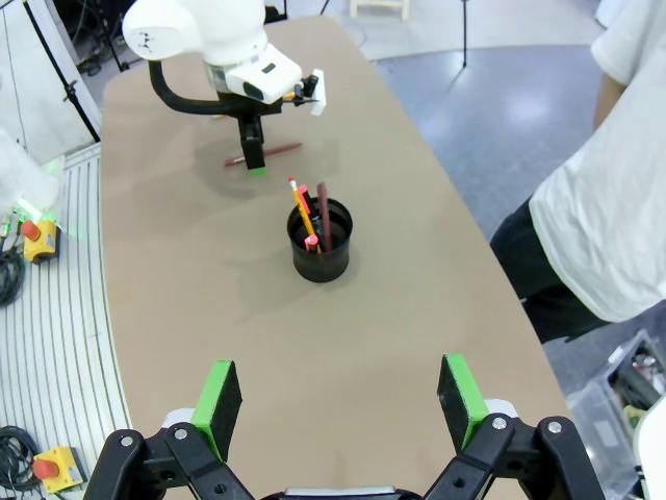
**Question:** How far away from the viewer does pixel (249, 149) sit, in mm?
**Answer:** about 524 millimetres

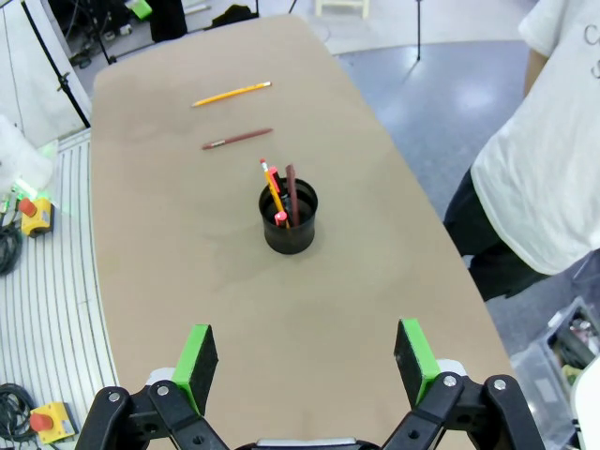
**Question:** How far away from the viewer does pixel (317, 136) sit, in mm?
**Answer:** about 643 millimetres

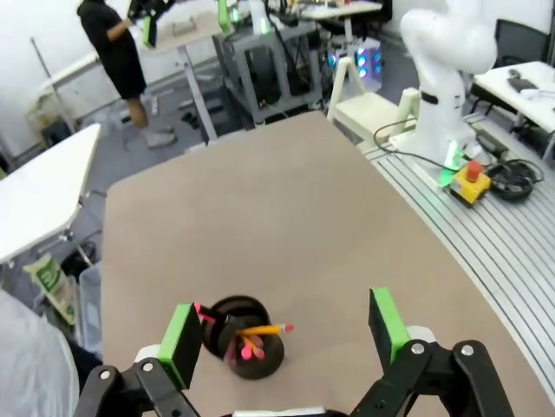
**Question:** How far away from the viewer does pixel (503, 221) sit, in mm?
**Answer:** about 629 millimetres

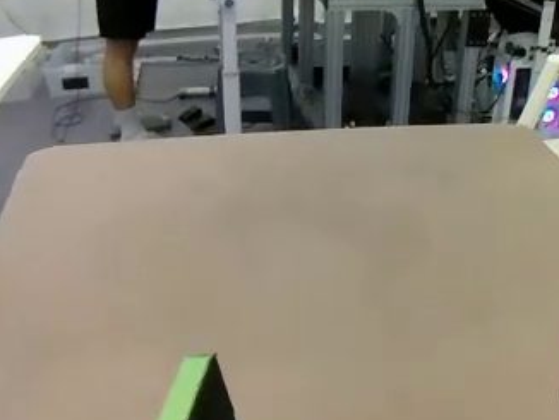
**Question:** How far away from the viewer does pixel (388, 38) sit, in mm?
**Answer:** about 2549 millimetres

